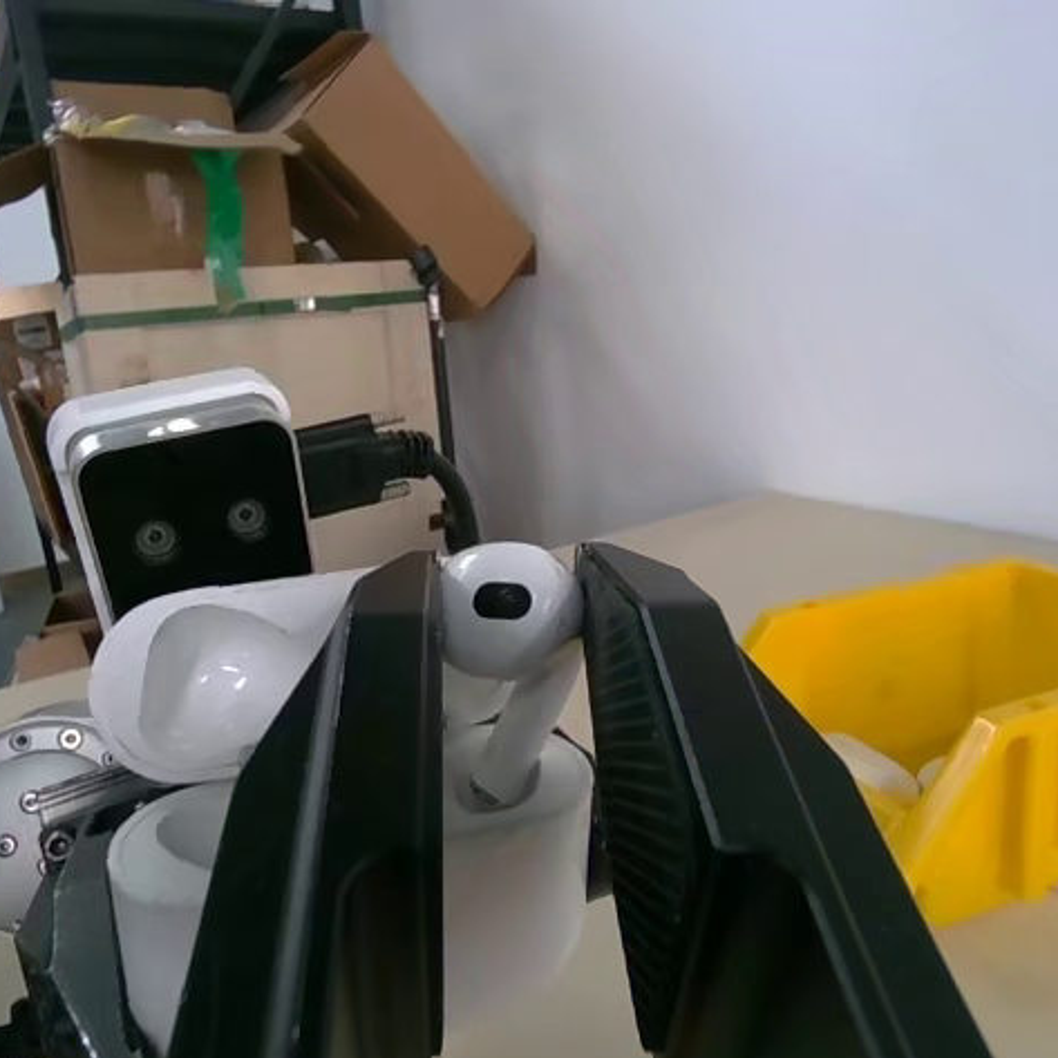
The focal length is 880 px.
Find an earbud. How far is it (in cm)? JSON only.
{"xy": [511, 598], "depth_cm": 9.3}
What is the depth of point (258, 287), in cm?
105.6
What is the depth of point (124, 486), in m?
0.168
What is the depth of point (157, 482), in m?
0.170
